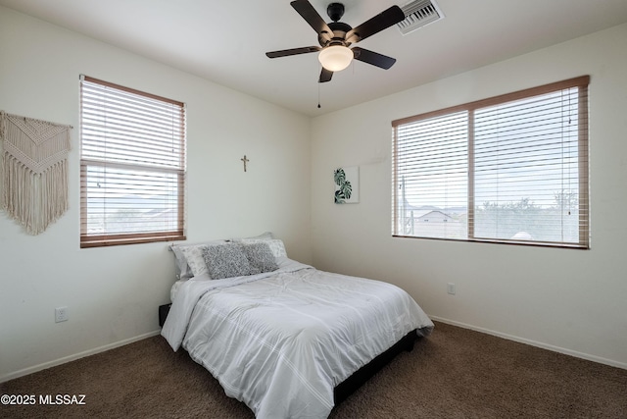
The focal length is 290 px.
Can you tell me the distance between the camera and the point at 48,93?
90.9 inches

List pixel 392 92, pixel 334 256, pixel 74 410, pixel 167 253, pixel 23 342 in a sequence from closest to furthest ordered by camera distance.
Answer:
pixel 74 410
pixel 23 342
pixel 167 253
pixel 392 92
pixel 334 256

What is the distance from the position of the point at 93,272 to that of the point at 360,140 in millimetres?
3254

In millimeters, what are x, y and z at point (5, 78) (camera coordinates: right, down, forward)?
(-2263, -964, 2127)

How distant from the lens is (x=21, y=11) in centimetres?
218

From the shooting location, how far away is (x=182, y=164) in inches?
123

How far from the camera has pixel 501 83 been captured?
2.84m

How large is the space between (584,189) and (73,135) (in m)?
4.35

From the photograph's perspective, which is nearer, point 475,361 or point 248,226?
point 475,361

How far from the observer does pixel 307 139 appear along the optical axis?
4508 millimetres

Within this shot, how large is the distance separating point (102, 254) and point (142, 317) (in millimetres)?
714

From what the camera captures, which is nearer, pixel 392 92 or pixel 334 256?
pixel 392 92

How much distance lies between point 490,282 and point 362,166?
198 centimetres

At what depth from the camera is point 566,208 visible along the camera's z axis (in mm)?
2562

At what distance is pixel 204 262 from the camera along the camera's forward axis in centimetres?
281

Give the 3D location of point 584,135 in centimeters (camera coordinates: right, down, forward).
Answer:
(231, -63, 247)

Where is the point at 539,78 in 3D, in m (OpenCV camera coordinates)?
(2.06, -1.20, 2.64)

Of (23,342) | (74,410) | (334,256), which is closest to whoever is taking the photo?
(74,410)

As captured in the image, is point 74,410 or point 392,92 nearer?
point 74,410

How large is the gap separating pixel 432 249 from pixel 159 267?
9.55 feet

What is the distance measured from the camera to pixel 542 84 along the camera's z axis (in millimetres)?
2633

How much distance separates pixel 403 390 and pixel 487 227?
1.86 m

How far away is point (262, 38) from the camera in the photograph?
246 cm
